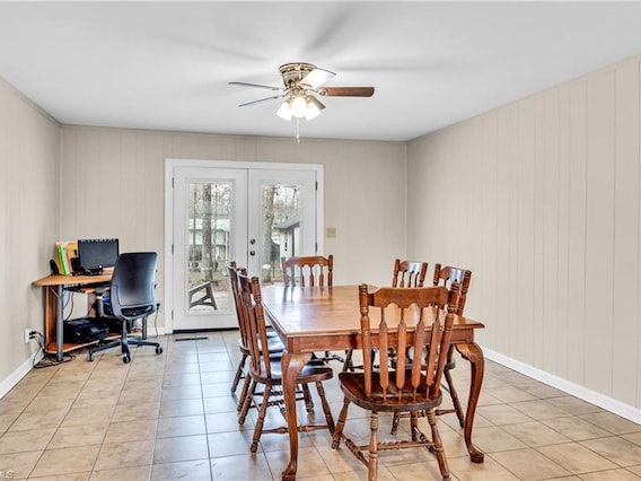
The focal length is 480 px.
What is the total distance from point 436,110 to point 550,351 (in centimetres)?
223

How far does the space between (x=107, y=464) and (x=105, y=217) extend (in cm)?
325

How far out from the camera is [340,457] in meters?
2.42

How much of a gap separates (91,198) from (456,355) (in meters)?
3.99

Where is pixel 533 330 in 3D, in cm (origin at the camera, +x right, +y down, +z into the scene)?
(168, 71, 374)

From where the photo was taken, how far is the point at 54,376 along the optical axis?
12.2 feet

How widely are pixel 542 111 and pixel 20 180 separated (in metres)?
4.07

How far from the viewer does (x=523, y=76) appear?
330cm

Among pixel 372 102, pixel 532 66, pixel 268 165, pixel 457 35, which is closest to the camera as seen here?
pixel 457 35

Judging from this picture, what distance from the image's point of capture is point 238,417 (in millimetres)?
2918

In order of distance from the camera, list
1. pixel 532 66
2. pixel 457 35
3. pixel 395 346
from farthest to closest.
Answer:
pixel 532 66 → pixel 457 35 → pixel 395 346

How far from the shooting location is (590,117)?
10.5 feet

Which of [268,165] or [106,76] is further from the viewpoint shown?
[268,165]

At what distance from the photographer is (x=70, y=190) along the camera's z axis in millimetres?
4942

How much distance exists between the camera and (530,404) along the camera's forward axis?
314 centimetres

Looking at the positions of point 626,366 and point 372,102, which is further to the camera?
point 372,102

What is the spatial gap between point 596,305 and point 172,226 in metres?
4.06

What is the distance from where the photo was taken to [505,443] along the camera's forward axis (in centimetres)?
258

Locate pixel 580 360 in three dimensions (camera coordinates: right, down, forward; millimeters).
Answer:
(1808, 835, 3289)

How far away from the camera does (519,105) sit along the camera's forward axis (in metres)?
3.88

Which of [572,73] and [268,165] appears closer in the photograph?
[572,73]

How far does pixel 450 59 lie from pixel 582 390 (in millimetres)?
2393

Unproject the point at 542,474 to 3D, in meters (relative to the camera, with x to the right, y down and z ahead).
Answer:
(1.05, 1.11, 2.24)
